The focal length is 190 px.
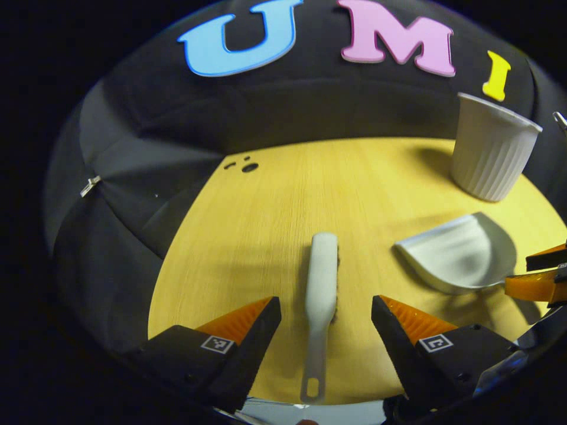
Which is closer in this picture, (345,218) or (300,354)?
(300,354)

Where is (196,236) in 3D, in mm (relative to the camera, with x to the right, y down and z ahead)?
(-176, 53, 349)

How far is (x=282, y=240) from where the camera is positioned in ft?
0.974

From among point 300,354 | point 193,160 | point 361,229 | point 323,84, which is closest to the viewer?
point 300,354

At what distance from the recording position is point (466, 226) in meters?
0.199

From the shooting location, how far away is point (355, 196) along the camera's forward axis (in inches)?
13.42

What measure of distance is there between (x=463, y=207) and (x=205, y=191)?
0.611 metres

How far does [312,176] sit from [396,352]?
405 mm

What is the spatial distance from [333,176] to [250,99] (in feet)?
1.136

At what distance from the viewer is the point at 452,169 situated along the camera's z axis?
301mm

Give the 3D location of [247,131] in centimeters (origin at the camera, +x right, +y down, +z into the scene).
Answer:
(-12.2, -28.5, 53.8)

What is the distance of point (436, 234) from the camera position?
210 mm

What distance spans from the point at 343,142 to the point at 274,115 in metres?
0.230

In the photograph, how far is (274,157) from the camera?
1.770 ft

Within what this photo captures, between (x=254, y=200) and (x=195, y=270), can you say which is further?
(x=254, y=200)

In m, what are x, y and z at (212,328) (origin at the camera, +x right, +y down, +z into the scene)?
(-0.048, 0.079, 0.090)

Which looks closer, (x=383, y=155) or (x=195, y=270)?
(x=195, y=270)

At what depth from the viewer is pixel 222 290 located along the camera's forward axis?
0.804 ft

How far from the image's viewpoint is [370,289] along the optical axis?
0.195 metres

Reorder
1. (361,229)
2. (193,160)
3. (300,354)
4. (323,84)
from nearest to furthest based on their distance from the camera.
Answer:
(300,354), (361,229), (323,84), (193,160)

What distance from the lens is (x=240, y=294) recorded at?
9.31 inches

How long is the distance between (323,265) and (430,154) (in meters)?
0.495

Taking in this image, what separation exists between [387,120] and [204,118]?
56.0 cm
